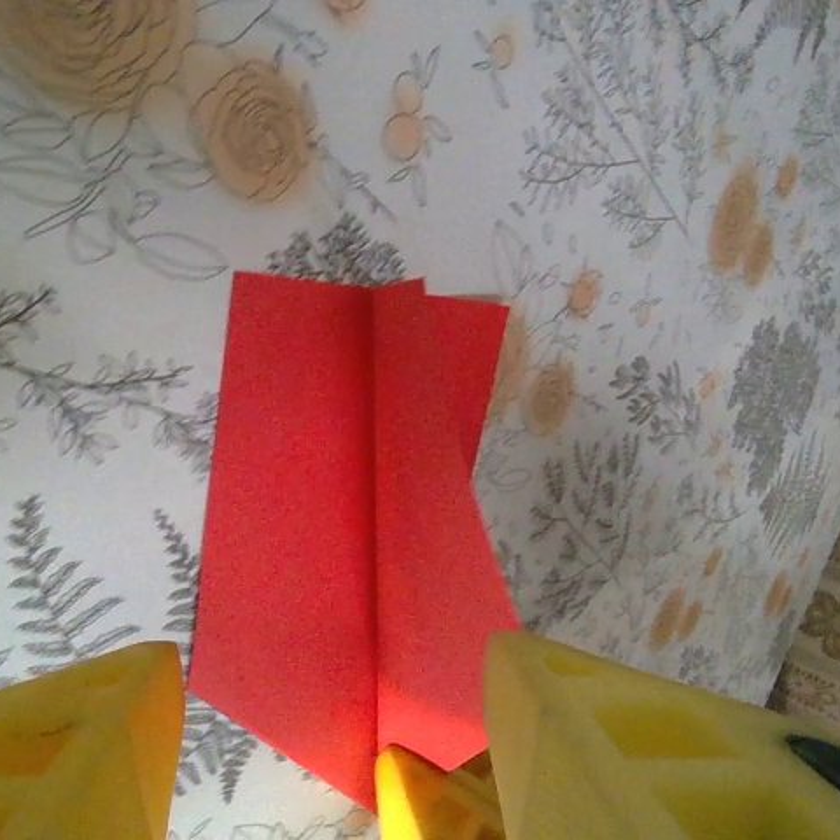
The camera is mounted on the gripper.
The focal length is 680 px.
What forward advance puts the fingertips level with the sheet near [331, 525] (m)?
approx. 0.085 metres
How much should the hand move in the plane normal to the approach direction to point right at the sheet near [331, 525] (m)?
0.001 metres right, then 0.035 metres down
